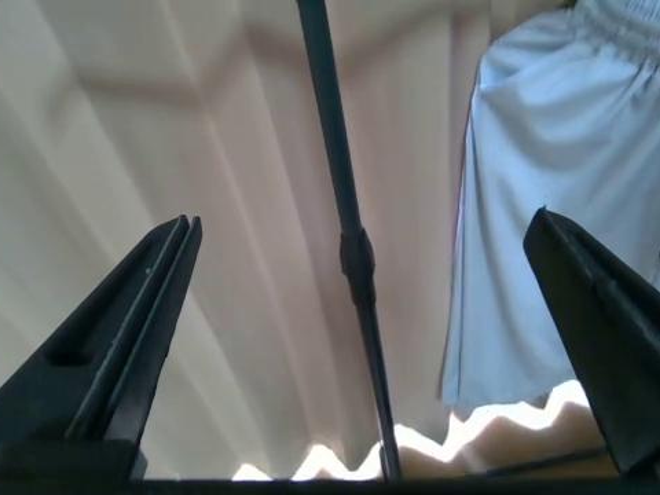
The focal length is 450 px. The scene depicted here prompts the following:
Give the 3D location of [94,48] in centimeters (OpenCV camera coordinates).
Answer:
(-23.9, -20.1, 45.2)

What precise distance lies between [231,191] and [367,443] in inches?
30.58

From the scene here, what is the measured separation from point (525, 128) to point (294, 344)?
56.0 centimetres

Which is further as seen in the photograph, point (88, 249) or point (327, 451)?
point (327, 451)

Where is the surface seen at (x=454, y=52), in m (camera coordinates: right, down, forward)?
(0.136, -0.215, 0.498)

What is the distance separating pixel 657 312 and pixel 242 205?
1.923 feet

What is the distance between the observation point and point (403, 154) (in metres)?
0.601

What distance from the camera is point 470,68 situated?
505mm

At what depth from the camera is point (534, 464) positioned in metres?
1.049

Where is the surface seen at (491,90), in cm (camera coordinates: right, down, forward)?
(17.2, -16.9, 48.5)

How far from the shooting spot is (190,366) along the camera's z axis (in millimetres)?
854

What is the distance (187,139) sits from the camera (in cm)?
55.8

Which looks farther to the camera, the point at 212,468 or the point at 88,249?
the point at 212,468

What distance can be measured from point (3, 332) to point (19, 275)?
0.138 metres

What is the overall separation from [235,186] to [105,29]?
0.243m

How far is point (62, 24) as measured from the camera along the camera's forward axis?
1.402 ft

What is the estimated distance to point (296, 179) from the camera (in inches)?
23.40

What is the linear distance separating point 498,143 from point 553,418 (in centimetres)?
88.2

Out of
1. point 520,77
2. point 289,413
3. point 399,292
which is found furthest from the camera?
point 289,413

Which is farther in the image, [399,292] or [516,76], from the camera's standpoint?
[399,292]

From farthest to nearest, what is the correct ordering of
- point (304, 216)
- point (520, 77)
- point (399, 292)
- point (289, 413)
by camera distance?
point (289, 413) > point (399, 292) > point (304, 216) > point (520, 77)

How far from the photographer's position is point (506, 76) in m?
0.471

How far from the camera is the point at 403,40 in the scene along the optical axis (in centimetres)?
50.0
